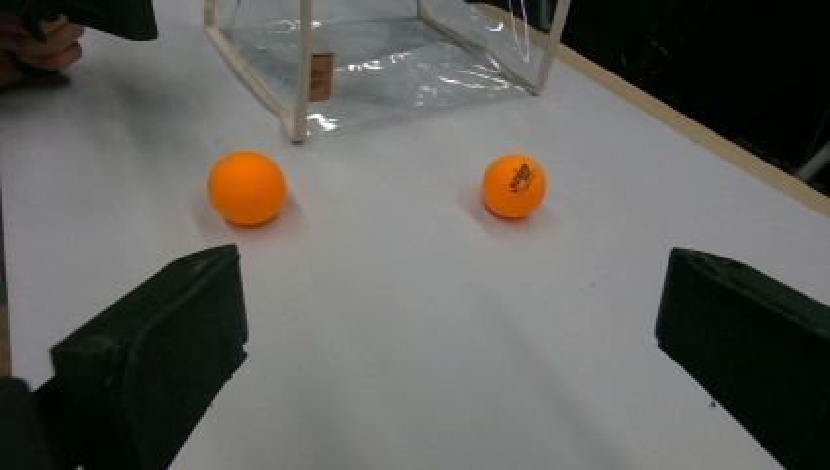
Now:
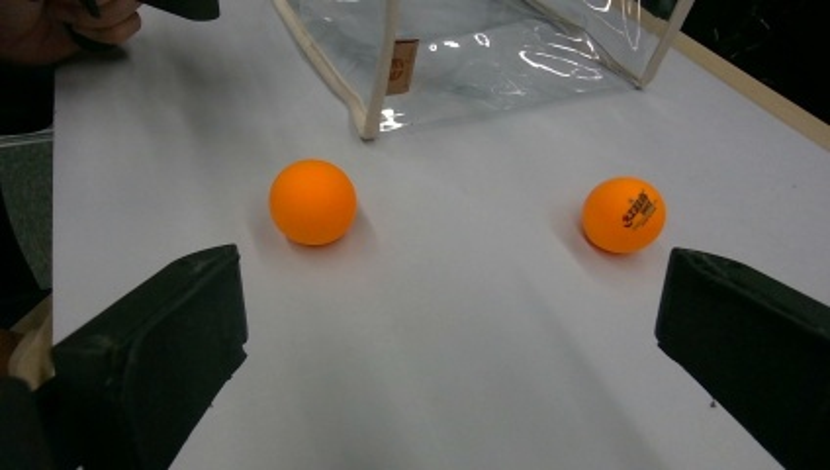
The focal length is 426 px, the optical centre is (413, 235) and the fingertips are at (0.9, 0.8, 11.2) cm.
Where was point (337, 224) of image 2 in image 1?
[270, 205]
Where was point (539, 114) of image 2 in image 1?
[449, 117]
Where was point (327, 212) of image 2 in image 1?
[260, 195]
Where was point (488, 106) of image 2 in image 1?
[404, 112]
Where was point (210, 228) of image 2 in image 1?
[155, 218]
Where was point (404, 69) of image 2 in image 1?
[323, 79]
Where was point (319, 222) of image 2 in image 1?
[253, 204]
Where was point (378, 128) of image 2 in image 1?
[305, 130]
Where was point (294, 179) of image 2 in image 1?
[229, 167]
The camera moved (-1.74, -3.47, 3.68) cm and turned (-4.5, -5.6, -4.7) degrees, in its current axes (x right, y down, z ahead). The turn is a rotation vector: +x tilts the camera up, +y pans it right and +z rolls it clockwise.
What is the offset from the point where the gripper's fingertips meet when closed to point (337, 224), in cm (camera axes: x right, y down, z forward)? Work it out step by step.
In image 1: (270, 205)
Lens distortion: small
Corrected for the turn = (270, 205) rotated by (4.5, 5.6, 4.7) degrees = (318, 163)
Disparity in y = 163 - 224 = -61 px
Pixels from centre = 163 - 235 = -72 px
Depth = (focal length * move down - pixels from centre * move ahead) / disparity = (426 * (-3.47) - (-72) * 3.68) / (-61) = (-1478.22 - (-264.96)) / (-61) = -1213.26 / (-61) = 19.9 cm
Right of the camera = (x - centre x) * depth / focal length = (337 - 413) * 19.9 / 426 = -3.6 cm
Down from the camera = (y - centre y) * depth / focal length = (224 - 235) * 19.9 / 426 = -0.5 cm
Offset = (right, down, depth) - fingertips = (-3.6, -0.5, 19.9) - (0.9, 0.8, 11.2) = (-4.5, -1.3, 8.7) cm
Would the fingertips close on that exact spot? no
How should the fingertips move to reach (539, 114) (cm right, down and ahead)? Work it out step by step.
In image 1: (449, 117)
Lens distortion: small
Corrected for the turn = (449, 117) rotated by (4.5, 5.6, 4.7) degrees = (504, 83)
Disparity in x = 504 - 539 = -35 px
Pixels from centre = 504 - 413 = 91 px
Depth = (focal length * move right - pixels from centre * move ahead) / disparity = (426 * (-1.74) - 91 * 3.68) / (-35) = (-741.24 - 334.88) / (-35) = -1076.12 / (-35) = 30.7 cm
Right of the camera = (x - centre x) * depth / focal length = (539 - 413) * 30.7 / 426 = 9.1 cm
Down from the camera = (y - centre y) * depth / focal length = (114 - 235) * 30.7 / 426 = -8.7 cm
Offset = (right, down, depth) - fingertips = (9.1, -8.7, 30.7) - (0.9, 0.8, 11.2) = (8.2, -9.5, 19.5) cm
Would the fingertips close on that exact spot? no
